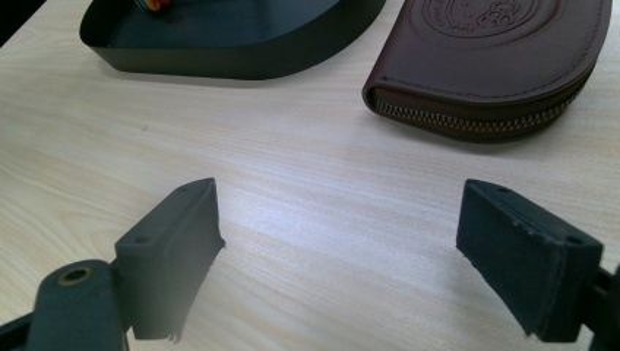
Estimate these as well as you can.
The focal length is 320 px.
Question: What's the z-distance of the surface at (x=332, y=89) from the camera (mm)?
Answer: 189 millimetres

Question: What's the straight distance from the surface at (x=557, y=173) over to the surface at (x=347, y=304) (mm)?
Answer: 100 millimetres

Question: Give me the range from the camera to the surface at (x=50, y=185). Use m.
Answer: 0.240 metres

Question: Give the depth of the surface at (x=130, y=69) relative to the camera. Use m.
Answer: 0.275 metres

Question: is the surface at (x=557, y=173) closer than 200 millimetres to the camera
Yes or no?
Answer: yes

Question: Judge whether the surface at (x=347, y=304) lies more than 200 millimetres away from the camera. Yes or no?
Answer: no

